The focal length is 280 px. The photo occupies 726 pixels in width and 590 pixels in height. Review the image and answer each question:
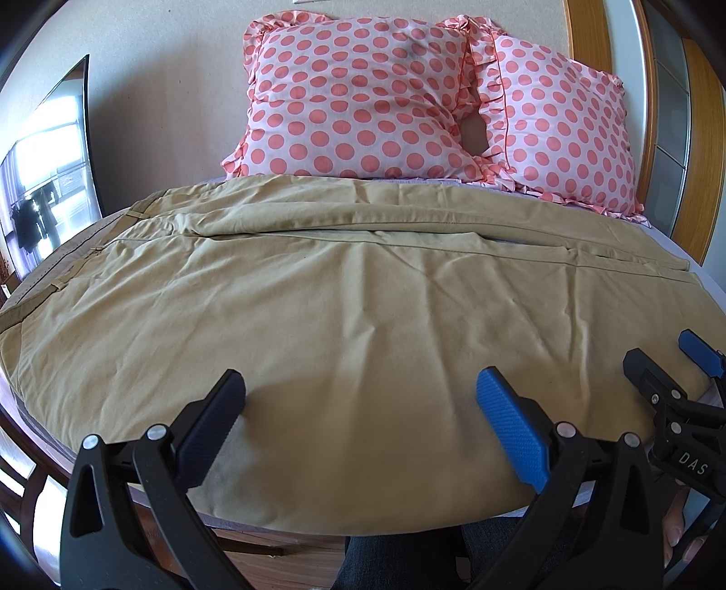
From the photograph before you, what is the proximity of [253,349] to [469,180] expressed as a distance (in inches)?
17.20

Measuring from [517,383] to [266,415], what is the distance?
11.2 cm

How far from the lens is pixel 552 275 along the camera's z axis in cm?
18.5

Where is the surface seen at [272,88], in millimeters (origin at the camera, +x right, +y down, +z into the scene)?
(-164, -376, 382)

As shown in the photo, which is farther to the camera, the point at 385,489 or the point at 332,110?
the point at 332,110

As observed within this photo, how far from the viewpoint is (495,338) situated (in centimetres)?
13.6

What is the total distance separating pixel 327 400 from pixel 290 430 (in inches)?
0.80

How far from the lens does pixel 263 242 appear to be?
0.218 metres

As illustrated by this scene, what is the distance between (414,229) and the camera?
0.236 metres

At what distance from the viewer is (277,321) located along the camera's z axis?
0.149 metres

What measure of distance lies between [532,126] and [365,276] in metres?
0.460

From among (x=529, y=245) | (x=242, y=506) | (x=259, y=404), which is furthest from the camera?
(x=529, y=245)

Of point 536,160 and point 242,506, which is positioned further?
point 536,160

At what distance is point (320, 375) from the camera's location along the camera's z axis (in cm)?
12.1

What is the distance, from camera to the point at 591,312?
145 millimetres

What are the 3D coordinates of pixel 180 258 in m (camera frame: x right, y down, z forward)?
(-0.155, -0.033, 0.200)

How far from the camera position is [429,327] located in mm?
144

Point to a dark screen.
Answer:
[50,167]
